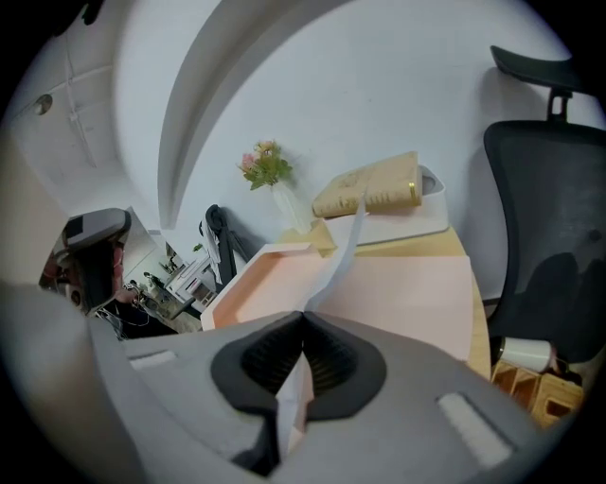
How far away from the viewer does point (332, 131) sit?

35.8 cm.

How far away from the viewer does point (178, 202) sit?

113.9 cm.

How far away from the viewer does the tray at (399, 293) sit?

19.2 cm.

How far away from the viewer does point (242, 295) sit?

40.1 cm.

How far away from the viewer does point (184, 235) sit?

172.8 cm.

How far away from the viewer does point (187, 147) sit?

62.1 cm.

